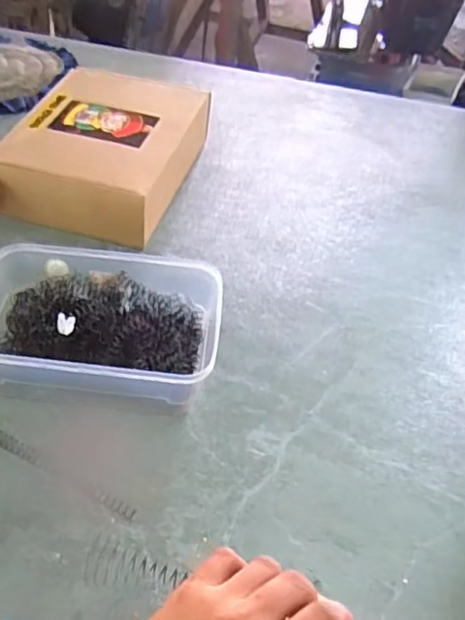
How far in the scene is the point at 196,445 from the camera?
1.741ft

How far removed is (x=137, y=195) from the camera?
2.270ft

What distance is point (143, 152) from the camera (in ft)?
2.48

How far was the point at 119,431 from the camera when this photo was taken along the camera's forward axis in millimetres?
528

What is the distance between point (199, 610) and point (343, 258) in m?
0.55

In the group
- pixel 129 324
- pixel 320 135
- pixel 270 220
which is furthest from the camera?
pixel 320 135

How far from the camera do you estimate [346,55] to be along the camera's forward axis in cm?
226.0

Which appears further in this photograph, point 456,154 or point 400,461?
point 456,154

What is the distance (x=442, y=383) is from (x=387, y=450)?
0.11 m

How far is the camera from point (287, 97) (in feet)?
3.51

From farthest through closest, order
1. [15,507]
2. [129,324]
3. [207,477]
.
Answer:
1. [129,324]
2. [207,477]
3. [15,507]

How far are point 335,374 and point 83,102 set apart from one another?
0.52 meters

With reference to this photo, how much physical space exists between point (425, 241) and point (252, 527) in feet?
1.56

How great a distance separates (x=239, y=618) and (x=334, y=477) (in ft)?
0.91

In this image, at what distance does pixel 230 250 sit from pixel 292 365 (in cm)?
20.1

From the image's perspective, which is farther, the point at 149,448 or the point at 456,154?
the point at 456,154

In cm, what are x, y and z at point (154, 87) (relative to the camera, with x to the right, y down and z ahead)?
(-11.4, -30.3, 87.9)

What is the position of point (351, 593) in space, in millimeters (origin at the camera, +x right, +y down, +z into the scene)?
(95, 223, 447)

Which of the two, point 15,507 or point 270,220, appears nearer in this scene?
point 15,507

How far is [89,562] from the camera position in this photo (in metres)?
0.44

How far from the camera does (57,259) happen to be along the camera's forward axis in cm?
61.9

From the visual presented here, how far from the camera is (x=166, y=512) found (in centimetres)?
47.7

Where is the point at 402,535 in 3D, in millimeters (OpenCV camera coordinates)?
(142, 190, 489)
